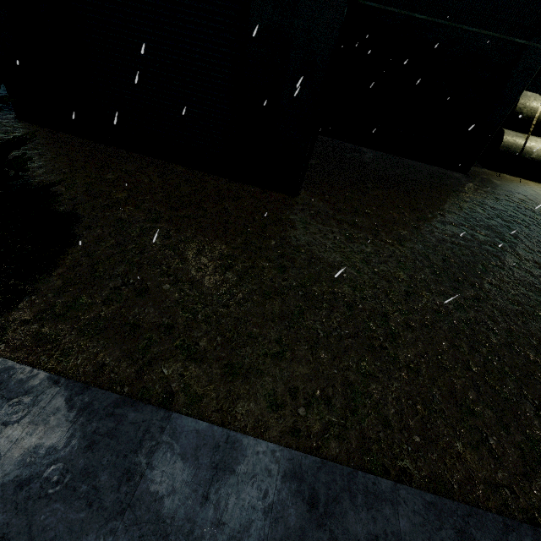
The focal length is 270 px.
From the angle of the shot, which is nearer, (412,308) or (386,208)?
(412,308)

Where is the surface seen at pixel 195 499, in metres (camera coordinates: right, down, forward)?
(-0.69, 2.11, 2.49)

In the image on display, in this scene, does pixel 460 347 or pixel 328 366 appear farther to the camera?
pixel 460 347

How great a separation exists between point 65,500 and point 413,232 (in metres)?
8.60

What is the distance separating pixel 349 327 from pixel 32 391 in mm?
4257

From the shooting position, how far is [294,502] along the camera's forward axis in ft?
8.56

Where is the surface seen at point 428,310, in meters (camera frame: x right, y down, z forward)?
(3.12, 0.79, 5.33)

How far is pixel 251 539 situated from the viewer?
93.0 inches

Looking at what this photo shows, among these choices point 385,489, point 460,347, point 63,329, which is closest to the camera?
point 385,489

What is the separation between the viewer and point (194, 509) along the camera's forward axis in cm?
244

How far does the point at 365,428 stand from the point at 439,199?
9.75m

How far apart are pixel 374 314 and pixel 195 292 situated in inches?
127

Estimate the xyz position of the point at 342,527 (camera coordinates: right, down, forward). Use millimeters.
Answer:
(678, 2416, 2539)

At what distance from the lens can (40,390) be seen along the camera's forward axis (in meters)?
2.90

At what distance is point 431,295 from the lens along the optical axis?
5711 mm

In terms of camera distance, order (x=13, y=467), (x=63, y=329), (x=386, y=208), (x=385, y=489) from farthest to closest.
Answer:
(x=386, y=208), (x=63, y=329), (x=385, y=489), (x=13, y=467)

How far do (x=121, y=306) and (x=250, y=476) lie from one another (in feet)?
9.44

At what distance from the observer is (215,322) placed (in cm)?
416

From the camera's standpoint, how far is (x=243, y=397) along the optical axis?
3.40 m

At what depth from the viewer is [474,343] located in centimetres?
489

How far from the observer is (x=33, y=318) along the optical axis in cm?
365

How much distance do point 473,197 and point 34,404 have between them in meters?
14.5
